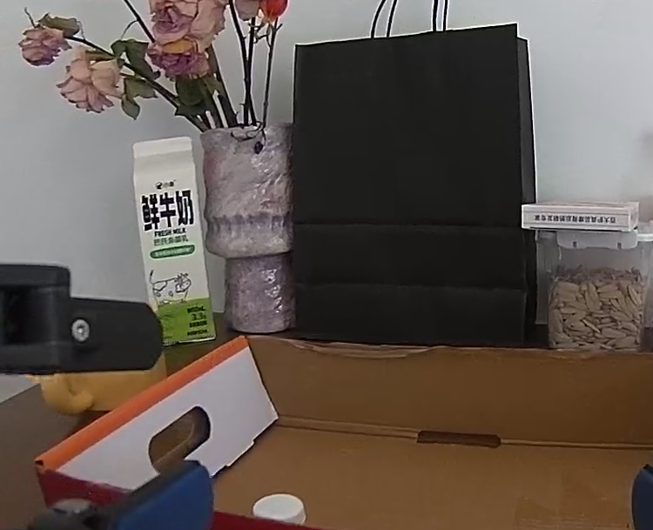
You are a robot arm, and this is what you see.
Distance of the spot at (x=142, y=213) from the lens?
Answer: 69.7 cm.
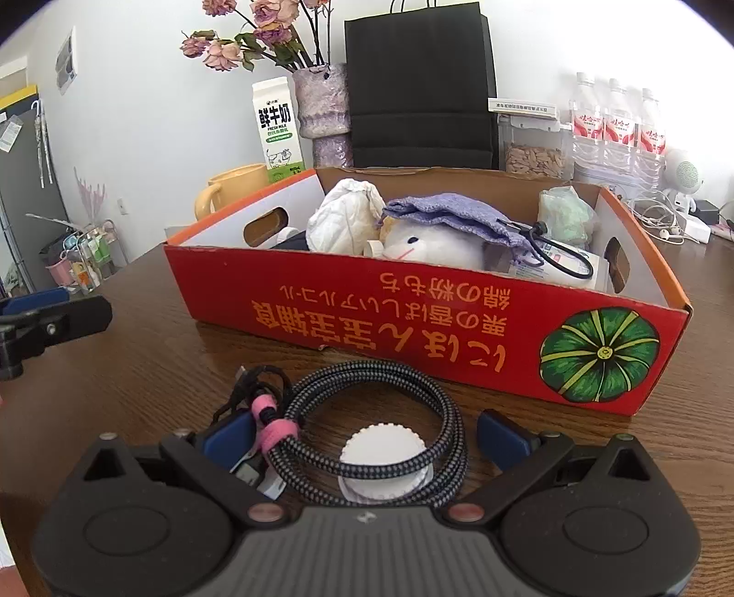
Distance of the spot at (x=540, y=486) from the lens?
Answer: 6.7 cm.
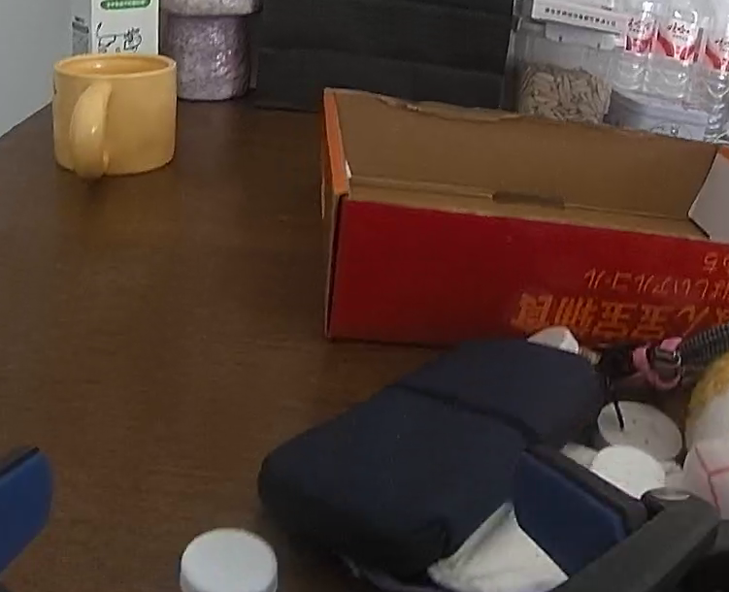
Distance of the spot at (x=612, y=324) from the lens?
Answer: 33.7 cm.
